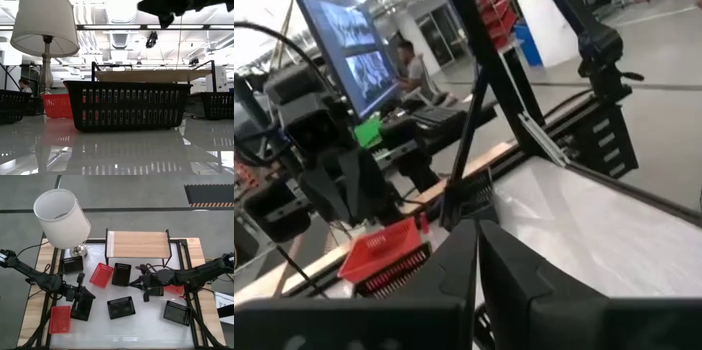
Distance, the monitor at 354,54 to the spot at pixel 346,163? Give it in mm. Format: JSON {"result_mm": 773}
Find how much deeper the monitor at 354,54 is than the spot at pixel 513,123 in this image. Give it in mm. Format: JSON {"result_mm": 227}
Hey, which is nearer the camera, the spot at pixel 491,224 or the spot at pixel 237,45? Format: JSON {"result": "spot at pixel 491,224"}
Which is the more distant of the spot at pixel 450,262 and the spot at pixel 507,218? Format: JSON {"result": "spot at pixel 507,218"}
